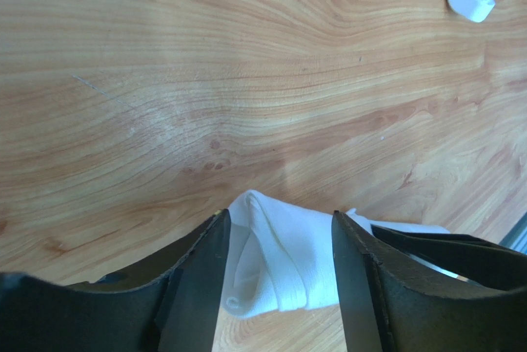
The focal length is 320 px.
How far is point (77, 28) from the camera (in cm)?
11.4
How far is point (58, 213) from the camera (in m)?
0.12
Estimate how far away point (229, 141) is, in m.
0.16
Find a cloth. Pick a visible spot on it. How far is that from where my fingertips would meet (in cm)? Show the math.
Where the fingertips would meet: at (280, 219), depth ≈ 14.9 cm
Cloth: at (279, 275), depth ≈ 15.7 cm
Forward = object depth − fingertip depth = 15.7 − 14.9 = 0.8 cm
Right of the fingertips ≈ -0.1 cm
Down from the fingertips ≈ 2.9 cm
Straight-line distance = √(forward² + right² + down²) = √(0.8² + (-0.1)² + 2.9²) = 3.0 cm
